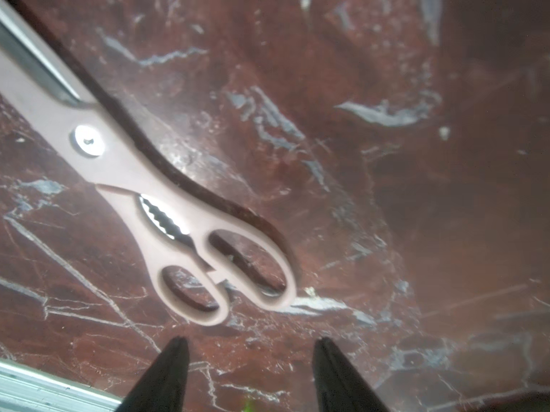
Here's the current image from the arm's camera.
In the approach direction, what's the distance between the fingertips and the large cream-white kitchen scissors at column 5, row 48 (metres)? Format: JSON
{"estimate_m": 0.041}
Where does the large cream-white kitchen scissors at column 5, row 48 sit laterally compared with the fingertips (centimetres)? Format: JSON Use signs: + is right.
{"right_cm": -9.0}
